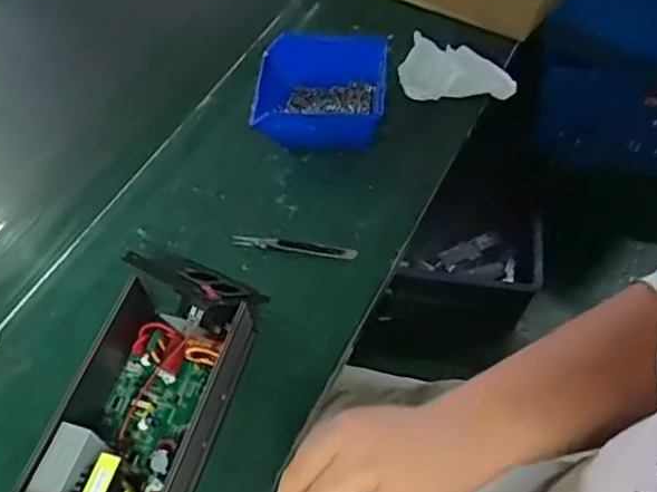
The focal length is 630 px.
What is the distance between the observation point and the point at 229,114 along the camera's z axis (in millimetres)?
727

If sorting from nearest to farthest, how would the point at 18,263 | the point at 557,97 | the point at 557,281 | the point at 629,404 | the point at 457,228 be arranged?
the point at 629,404 < the point at 557,97 < the point at 457,228 < the point at 557,281 < the point at 18,263

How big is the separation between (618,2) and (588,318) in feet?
2.162

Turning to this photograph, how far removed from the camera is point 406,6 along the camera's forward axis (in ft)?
2.650

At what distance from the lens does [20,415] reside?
50.2 cm

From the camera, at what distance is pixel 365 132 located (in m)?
0.617

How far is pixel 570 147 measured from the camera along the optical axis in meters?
1.238

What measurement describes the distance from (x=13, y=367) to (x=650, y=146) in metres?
1.291

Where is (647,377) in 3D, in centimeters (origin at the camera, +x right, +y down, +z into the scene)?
(20.2, 8.3, 40.0)

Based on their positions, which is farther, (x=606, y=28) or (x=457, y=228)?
(x=457, y=228)

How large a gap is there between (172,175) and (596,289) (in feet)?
4.023

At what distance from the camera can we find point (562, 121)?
45.12 inches

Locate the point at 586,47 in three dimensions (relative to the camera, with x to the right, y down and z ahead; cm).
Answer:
(39.7, -30.6, 97.7)

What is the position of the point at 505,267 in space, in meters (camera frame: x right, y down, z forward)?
(0.413, 0.049, 1.471)

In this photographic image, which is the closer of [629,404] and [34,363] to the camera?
[629,404]

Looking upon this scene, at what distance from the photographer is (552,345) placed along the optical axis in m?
0.440

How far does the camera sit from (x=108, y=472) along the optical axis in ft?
1.382

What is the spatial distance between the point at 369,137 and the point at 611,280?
3.597 ft

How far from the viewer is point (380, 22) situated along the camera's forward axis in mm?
867

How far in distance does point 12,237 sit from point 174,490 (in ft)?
6.453

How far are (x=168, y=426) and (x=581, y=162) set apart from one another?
1071mm

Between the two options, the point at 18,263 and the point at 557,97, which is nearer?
the point at 557,97

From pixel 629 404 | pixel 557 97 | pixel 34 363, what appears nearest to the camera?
pixel 629 404
